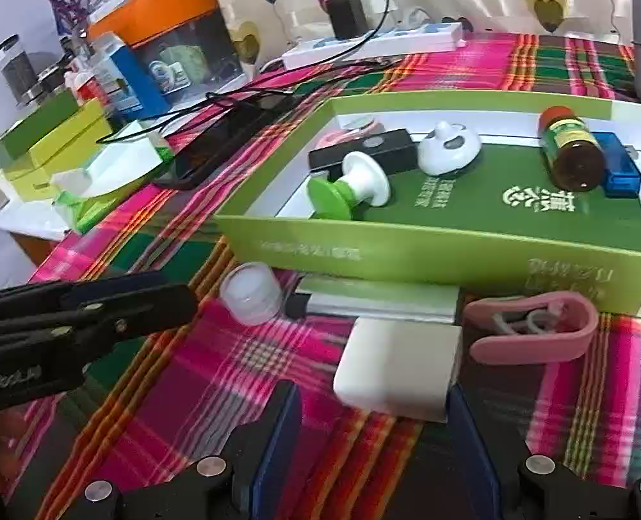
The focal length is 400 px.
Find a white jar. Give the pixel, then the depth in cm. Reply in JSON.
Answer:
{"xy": [250, 292], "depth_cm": 17.8}

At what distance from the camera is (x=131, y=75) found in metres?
0.546

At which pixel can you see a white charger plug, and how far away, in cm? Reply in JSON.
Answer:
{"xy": [399, 366], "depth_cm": 12.4}

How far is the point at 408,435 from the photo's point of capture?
0.124m

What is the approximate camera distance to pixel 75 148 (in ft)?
1.720

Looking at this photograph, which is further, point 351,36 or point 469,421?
point 351,36

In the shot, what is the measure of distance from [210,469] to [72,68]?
952 millimetres

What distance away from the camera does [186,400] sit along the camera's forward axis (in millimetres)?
166

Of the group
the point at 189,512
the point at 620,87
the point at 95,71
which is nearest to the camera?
the point at 189,512

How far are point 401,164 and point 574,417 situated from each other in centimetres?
17.1

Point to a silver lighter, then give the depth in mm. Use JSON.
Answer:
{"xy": [380, 300], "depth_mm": 161}

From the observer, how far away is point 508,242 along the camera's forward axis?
12.7 cm

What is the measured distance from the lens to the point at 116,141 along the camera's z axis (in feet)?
1.214

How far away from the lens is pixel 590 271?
0.380 feet

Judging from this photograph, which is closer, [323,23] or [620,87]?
[620,87]

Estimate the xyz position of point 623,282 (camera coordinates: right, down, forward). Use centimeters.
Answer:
(10.8, 0.6, 11.2)

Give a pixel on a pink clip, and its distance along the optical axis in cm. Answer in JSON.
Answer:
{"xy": [535, 328], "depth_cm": 12.4}

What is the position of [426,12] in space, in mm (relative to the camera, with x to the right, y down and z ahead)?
(140, -366, 480)

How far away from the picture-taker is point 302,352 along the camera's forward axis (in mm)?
165

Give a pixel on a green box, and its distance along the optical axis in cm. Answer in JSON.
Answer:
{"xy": [438, 252], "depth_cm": 14.5}

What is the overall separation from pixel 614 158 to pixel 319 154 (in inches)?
6.92

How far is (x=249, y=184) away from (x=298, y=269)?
60 millimetres
